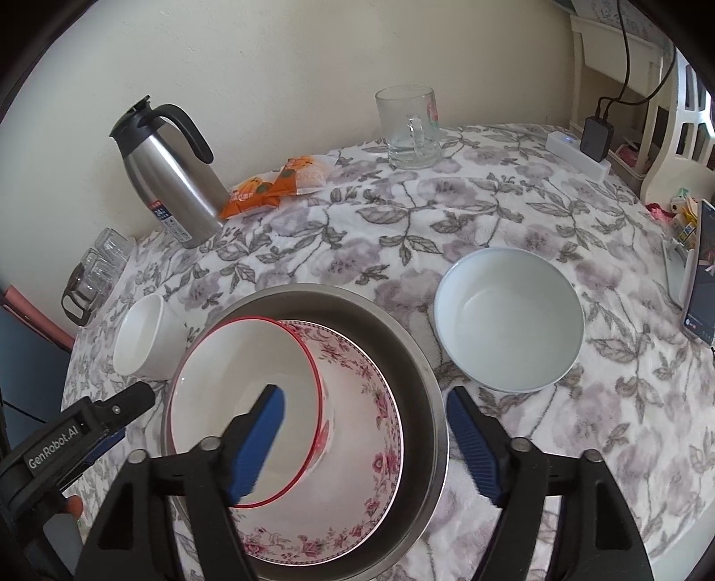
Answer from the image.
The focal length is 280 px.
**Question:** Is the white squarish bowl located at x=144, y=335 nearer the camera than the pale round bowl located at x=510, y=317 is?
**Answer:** No.

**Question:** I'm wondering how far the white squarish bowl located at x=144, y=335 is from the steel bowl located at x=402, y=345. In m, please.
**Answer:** Around 0.36m.

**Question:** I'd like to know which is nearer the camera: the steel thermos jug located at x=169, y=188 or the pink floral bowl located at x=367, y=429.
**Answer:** That's the pink floral bowl.

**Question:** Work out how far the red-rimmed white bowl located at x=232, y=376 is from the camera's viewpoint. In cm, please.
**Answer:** Somewhere near 19cm.

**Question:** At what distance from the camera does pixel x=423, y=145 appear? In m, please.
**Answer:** 0.31m or so.

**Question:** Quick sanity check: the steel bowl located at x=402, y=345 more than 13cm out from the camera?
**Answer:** Yes.

